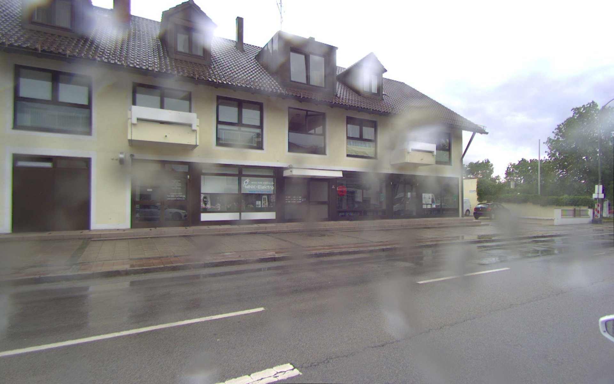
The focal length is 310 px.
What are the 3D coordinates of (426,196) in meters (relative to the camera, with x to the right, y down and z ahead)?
(7.56, 0.10, 20.39)

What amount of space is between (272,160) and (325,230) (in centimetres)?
415

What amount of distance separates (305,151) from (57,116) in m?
10.1

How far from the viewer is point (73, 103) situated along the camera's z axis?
1151 centimetres

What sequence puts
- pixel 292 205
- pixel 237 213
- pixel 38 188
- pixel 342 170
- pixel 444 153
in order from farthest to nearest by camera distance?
pixel 444 153, pixel 342 170, pixel 292 205, pixel 237 213, pixel 38 188

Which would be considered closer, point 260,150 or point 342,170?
point 260,150

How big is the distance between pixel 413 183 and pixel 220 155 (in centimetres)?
1216

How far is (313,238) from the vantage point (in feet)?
37.4

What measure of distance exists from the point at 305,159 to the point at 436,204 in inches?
484

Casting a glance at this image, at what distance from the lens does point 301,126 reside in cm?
1960

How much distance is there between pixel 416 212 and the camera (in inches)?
787

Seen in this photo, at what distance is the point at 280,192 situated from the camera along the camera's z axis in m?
15.4

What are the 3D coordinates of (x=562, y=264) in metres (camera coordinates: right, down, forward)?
(5.80, 1.54, 7.20)

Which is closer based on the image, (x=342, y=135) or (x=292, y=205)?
(x=292, y=205)

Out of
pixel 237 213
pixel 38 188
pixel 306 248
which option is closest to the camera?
pixel 306 248

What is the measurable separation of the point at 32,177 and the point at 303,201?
35.0 ft

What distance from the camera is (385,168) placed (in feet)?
61.2

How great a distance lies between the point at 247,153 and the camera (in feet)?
47.7

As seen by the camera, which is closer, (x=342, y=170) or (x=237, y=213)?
(x=237, y=213)

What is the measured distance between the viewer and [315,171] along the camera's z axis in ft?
49.4

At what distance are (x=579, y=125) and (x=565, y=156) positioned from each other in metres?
3.10

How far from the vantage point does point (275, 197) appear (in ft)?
50.1

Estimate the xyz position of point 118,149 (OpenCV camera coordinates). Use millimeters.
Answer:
(-7319, -1651, 12094)
